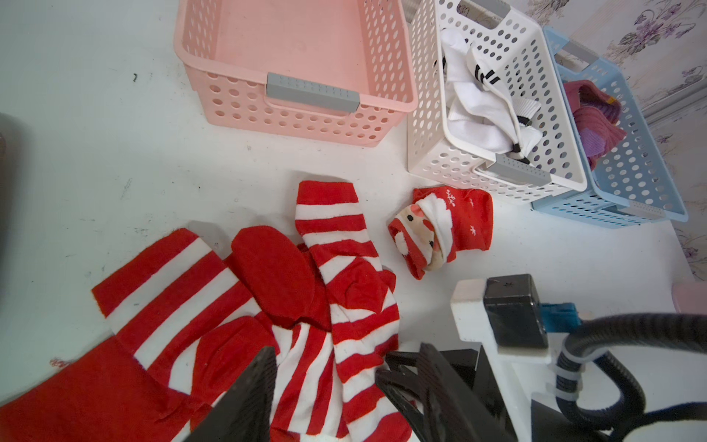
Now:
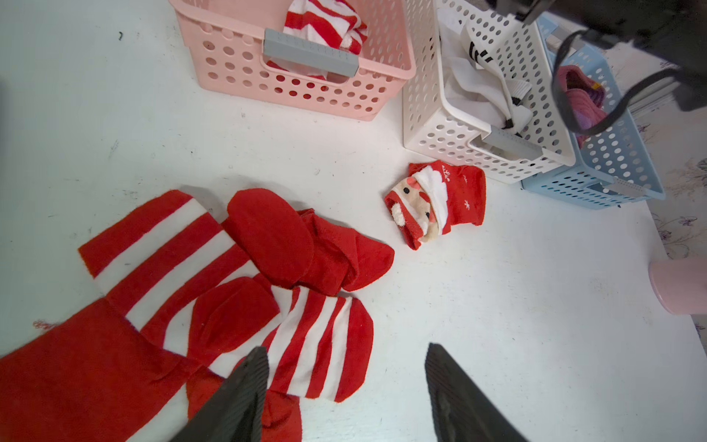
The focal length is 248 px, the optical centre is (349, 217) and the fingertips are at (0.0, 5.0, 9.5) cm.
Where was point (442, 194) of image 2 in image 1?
[446, 221]
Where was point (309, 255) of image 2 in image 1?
[310, 291]
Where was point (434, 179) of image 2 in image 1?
[438, 207]
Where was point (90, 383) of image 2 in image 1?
[100, 421]
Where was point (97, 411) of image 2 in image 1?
out of view
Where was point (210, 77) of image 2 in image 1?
[217, 114]
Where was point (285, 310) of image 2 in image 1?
[285, 350]
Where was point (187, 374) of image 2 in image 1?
[191, 412]
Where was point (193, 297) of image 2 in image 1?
[197, 336]
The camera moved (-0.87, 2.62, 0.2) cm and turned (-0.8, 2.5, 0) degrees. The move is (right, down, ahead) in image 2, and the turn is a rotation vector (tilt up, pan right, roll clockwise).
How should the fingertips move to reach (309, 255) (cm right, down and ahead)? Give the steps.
Same point in image 1: (310, 291)
Lens distortion: small
With the camera's turn undone = (310, 291) rotated by (0.8, -2.5, 0) degrees = (299, 288)
Shift in y = 288 - 255 = 33 px
Pixels from centre = 288 - 217 = 71 px
Depth = (focal length * move down - pixels from centre * move ahead) / shift = (248 * 2.62 - 71 * 0.2) / 33 = (649.76 - 14.2) / 33 = 635.56 / 33 = 19.3 cm
Right of the camera ≈ -3.1 cm
Down from the camera ≈ 2.7 cm
From the fingertips = (right, down, depth) - fingertips = (-3.1, 2.7, 19.3) - (0.0, 5.0, 9.5) = (-3.1, -2.3, 9.8) cm
Would closing now pinch that exact spot? no
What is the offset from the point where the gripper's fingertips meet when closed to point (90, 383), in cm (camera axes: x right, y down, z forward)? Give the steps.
Same point in image 1: (100, 421)
Lens distortion: small
With the camera's turn undone = (100, 421) rotated by (0.8, -2.5, 0) degrees = (80, 425)
Shift in y = 425 - 383 = 42 px
Pixels from centre = 425 - 217 = 208 px
Depth = (focal length * move down - pixels from centre * move ahead) / shift = (248 * 2.62 - 208 * 0.2) / 42 = (649.76 - 41.6) / 42 = 608.16 / 42 = 14.5 cm
Right of the camera ≈ -15.2 cm
Down from the camera ≈ 9.1 cm
From the fingertips = (right, down, depth) - fingertips = (-15.2, 9.1, 14.5) - (0.0, 5.0, 9.5) = (-15.2, 4.1, 5.0) cm
Would closing now pinch that exact spot? no
